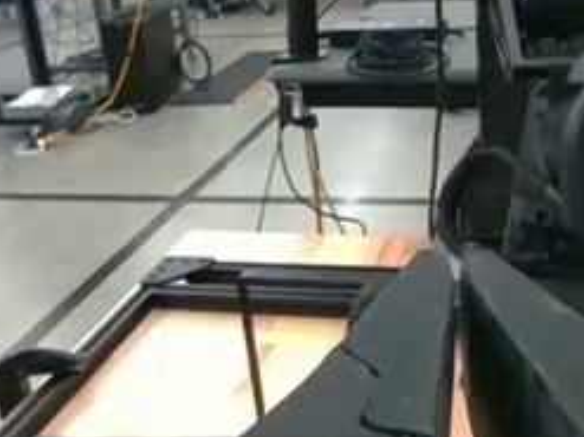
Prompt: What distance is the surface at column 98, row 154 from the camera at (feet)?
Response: 14.3 ft.

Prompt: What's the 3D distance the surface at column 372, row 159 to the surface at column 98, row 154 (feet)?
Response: 5.3 ft.

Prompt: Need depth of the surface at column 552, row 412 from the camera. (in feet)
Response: 0.2 ft.

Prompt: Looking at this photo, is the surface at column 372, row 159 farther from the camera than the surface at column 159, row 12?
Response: No.

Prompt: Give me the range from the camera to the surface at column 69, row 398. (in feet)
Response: 2.3 ft.

